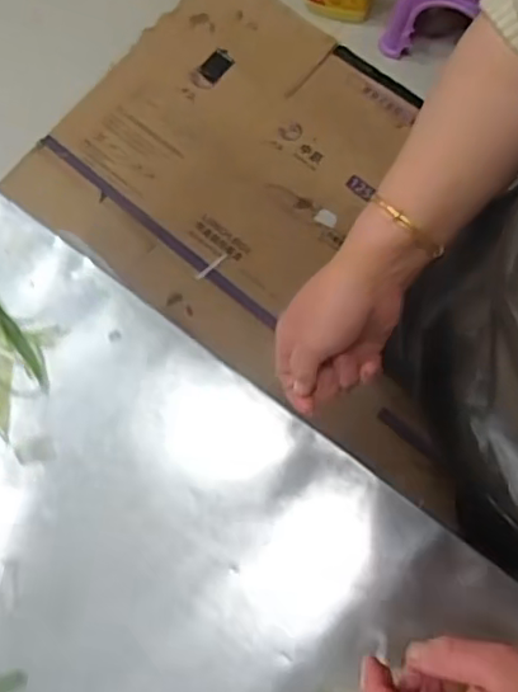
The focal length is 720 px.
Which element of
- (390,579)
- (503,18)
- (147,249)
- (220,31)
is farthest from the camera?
(220,31)

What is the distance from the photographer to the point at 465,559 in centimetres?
60.1

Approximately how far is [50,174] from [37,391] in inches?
39.87

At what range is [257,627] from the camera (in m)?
0.604

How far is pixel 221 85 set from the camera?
62.43 inches

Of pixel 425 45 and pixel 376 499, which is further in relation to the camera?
pixel 425 45

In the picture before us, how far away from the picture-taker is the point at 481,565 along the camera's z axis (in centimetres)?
59.7

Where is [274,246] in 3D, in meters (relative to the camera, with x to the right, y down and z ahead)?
(0.033, -0.209, 1.484)

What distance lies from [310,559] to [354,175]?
1023 mm

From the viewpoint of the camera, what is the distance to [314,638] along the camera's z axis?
23.65 inches

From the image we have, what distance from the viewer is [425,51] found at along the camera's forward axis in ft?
5.151

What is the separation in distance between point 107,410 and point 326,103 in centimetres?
109.6

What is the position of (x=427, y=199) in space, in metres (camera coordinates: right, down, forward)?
(0.106, -0.092, 0.440)

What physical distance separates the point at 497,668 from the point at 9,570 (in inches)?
15.49

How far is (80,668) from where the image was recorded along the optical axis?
600 mm

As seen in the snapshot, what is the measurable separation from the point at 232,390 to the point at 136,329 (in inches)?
4.04

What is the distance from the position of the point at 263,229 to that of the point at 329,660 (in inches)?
40.34

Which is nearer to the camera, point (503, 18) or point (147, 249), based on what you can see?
point (503, 18)

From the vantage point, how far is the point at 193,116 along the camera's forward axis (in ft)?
5.133

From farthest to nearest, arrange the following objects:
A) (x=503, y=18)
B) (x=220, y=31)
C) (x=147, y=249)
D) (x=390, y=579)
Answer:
(x=220, y=31) > (x=147, y=249) > (x=390, y=579) > (x=503, y=18)

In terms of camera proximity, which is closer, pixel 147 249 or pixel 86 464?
pixel 86 464

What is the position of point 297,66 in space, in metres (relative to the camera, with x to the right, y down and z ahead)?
(0.089, -0.643, 1.594)

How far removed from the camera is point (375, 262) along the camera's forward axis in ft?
1.523
